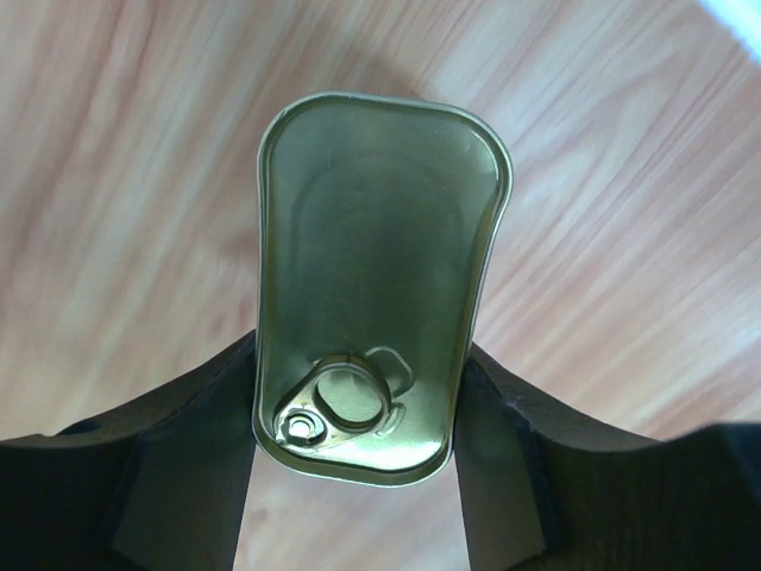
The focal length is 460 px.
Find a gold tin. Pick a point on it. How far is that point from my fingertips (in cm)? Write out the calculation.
Where the fingertips would meet: at (357, 343), depth ~ 14.9 cm
Gold tin: at (384, 193), depth ~ 10.7 cm
Forward = object depth - fingertip depth = 10.7 - 14.9 = -4.2 cm
Right of the fingertips ~ 0.8 cm
Down from the fingertips ~ -4.0 cm
Total distance = sqrt(forward**2 + right**2 + down**2) = sqrt((-4.2)**2 + 0.8**2 + (-4.0)**2) = 5.9 cm
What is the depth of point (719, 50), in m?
0.133
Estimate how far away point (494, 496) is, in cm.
8.7
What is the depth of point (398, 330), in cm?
11.3
